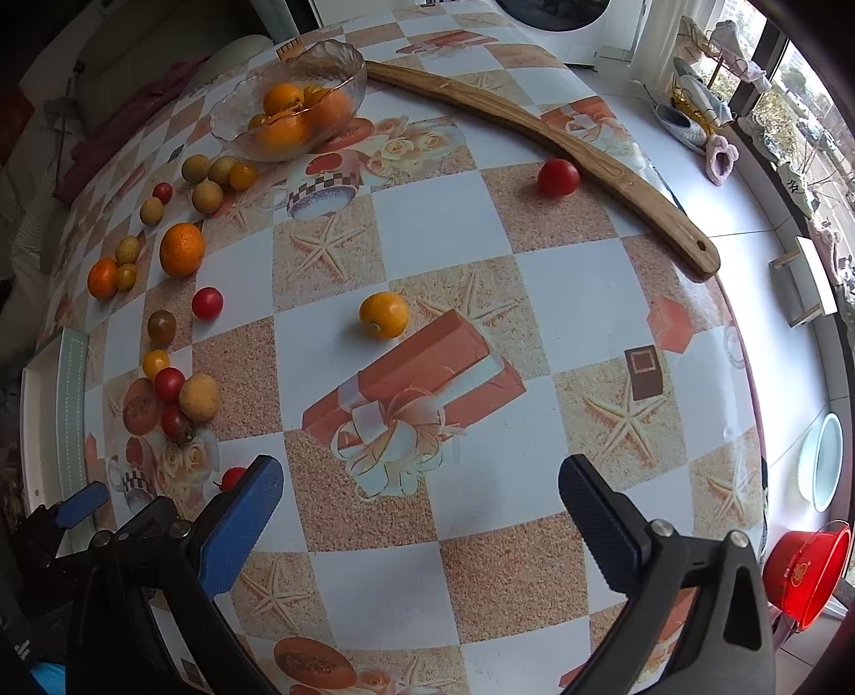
**Question:** If the picture were mirrored vertically, on which side of the yellow fruit at (383, 314) would the red tomato at (557, 178) show up, left or right?
**Answer:** right

**Question:** Seen from the camera, is the motion left or right when the hand shifts sideways from where the yellow fruit at (383, 314) is to where the red tomato at (557, 178) is?
**Answer:** right

